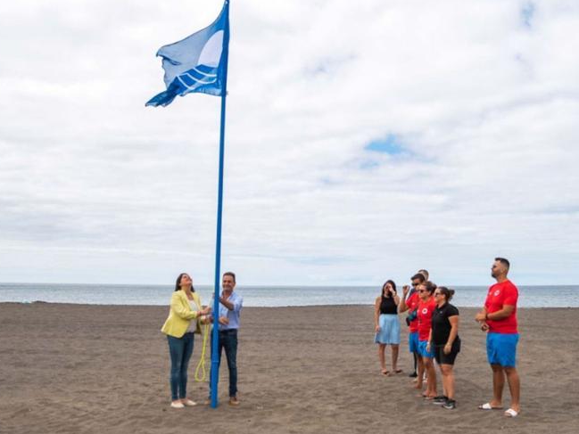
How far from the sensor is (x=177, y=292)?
341 inches

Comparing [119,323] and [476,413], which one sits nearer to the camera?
[476,413]

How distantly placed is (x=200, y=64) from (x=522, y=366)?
9.30m

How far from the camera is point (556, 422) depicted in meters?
7.86

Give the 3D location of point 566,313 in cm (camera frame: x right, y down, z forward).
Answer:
(1434, 499, 3184)

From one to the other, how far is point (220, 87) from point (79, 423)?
509 cm

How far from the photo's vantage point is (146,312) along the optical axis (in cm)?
3240

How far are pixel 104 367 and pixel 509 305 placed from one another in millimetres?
8733

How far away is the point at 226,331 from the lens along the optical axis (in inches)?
349

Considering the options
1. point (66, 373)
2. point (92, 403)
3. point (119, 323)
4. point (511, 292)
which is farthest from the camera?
point (119, 323)

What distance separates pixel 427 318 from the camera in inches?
369

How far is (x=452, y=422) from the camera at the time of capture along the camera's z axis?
310 inches

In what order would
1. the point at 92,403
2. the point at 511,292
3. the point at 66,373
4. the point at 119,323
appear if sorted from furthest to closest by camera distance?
the point at 119,323 → the point at 66,373 → the point at 92,403 → the point at 511,292

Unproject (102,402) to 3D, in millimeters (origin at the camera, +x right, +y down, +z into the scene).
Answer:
(-2891, 2862, 9347)

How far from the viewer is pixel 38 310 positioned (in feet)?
101

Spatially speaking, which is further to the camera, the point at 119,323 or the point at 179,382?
the point at 119,323

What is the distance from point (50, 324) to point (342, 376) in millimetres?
15577

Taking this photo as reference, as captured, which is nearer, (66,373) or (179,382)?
(179,382)

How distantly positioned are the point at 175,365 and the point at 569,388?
6644 millimetres

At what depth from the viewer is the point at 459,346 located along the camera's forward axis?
338 inches

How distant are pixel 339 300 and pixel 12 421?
219 feet

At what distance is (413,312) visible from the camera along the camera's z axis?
10285 mm

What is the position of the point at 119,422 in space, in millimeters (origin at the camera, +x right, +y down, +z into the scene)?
(-2271, 2745, 8076)
